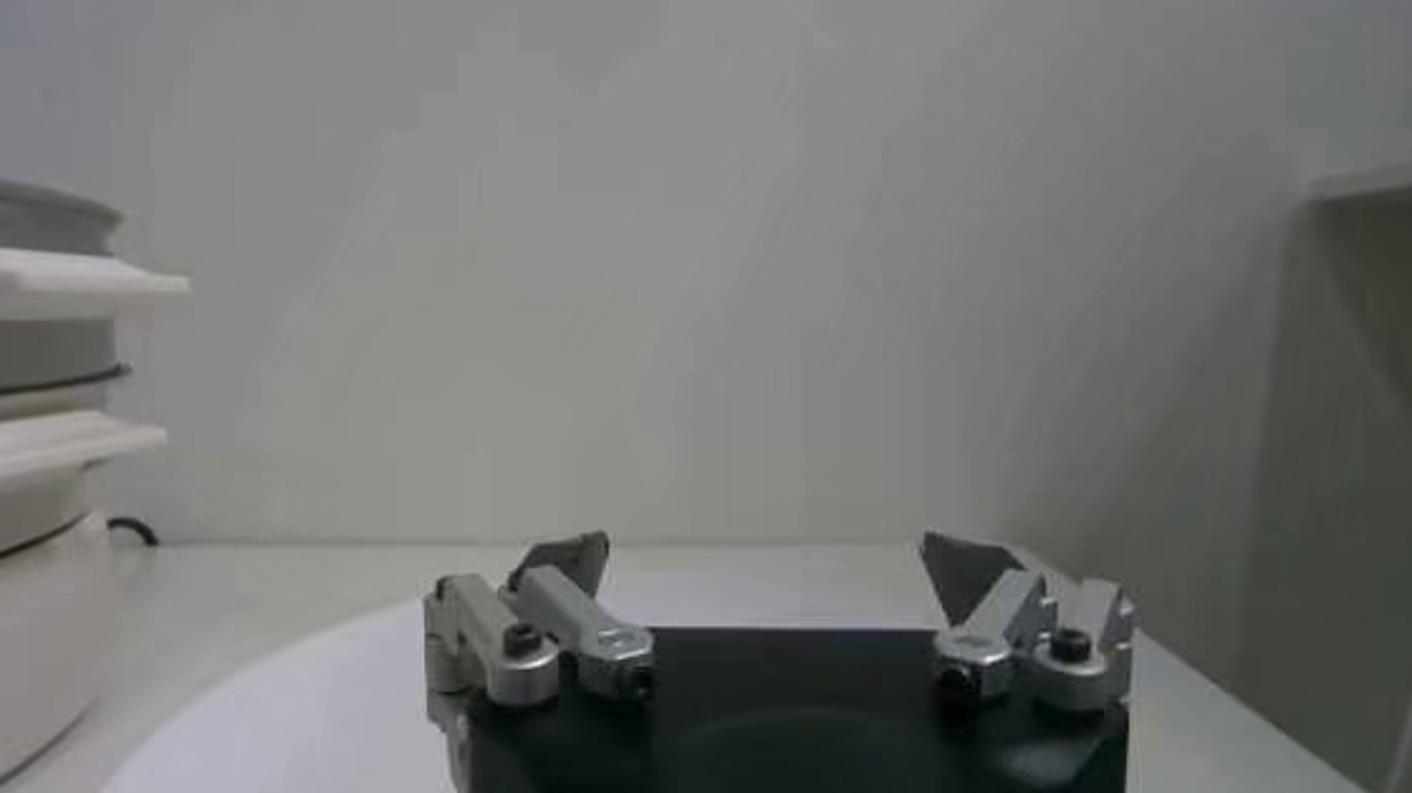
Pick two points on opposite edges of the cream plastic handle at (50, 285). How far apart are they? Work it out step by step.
Actual size ≈ 2.1 cm
Edges: (50, 253), (50, 316)
Size in the image = 316 − 253 = 63 px
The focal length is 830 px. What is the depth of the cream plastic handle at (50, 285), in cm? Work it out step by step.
Distance from the camera = focal length × actual size / size in the image = 830 × 2.1 / 63 = 27.7 cm
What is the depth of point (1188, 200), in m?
0.63
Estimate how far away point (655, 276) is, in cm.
61.3
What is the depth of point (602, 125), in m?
0.60
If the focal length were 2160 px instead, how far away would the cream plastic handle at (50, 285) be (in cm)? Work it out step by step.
Distance from the camera = focal length × actual size / size in the image = 2160 × 2.1 / 63 = 72.0 cm
